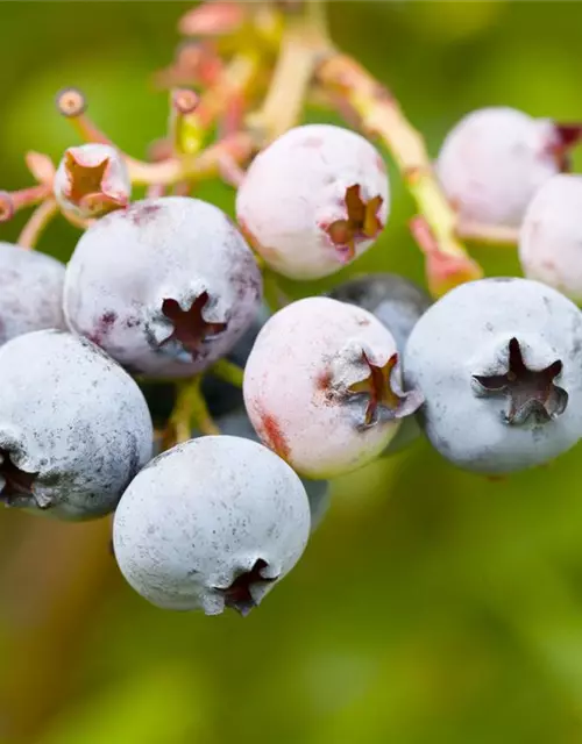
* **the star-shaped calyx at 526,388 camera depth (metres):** 0.116
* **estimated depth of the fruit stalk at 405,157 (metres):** 0.140
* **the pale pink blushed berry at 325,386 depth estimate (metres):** 0.113
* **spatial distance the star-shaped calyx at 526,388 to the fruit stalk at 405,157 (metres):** 0.033
